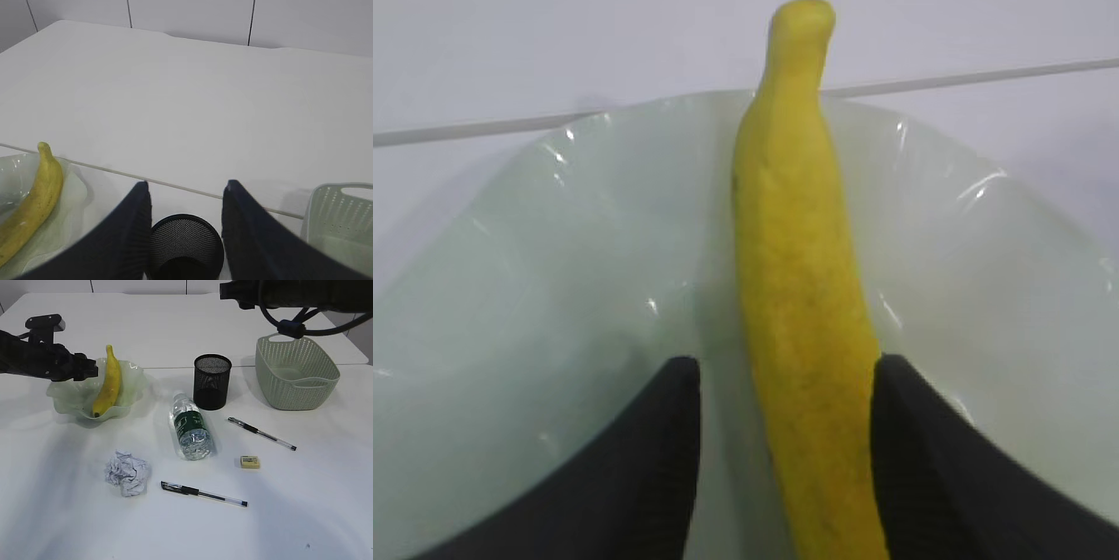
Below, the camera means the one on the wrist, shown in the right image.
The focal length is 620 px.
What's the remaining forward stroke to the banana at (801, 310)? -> Still 59 mm.
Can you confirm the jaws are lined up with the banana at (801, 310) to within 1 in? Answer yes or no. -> Yes.
